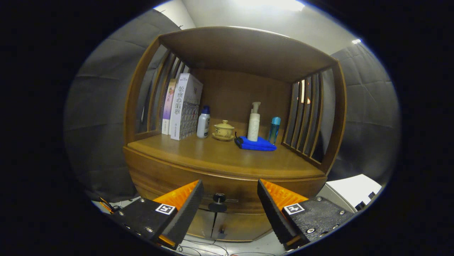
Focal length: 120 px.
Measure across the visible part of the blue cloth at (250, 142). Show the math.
Real span ~ 14.1 cm
Edge pixels: (235, 141), (273, 144)
Span in the image = sqrt((273 - 235)**2 + (144 - 141)**2) = 38 px
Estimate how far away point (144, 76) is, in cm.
21.1
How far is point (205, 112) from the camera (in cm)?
41.9
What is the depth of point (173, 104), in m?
0.373
